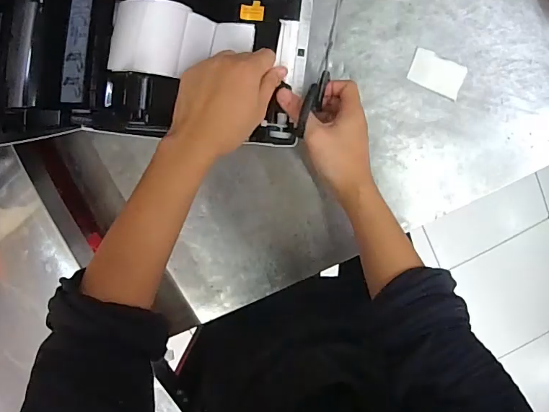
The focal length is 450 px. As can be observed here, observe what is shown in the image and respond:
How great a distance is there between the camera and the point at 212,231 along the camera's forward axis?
50.2 cm

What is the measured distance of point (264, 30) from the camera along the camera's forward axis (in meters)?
0.380

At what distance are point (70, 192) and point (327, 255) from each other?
0.316 m

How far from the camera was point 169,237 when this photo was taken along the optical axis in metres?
0.314

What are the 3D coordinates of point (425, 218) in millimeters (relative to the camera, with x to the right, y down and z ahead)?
(172, 13, 486)

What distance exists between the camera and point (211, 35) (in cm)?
39.2

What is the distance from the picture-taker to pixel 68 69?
403 mm

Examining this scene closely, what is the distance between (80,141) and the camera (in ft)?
1.615

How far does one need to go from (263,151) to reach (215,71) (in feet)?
0.525

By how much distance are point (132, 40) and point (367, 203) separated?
241mm

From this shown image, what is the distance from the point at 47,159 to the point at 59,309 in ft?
0.955

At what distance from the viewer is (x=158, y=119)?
1.237 ft

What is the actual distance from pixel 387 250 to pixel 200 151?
0.555 ft

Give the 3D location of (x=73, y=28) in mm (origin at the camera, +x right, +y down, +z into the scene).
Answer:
(-203, -185, 395)

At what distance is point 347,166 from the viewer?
1.222ft

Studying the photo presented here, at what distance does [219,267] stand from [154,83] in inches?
9.05

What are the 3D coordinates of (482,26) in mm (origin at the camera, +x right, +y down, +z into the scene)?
(232, -209, 436)

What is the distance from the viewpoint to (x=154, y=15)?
340 mm
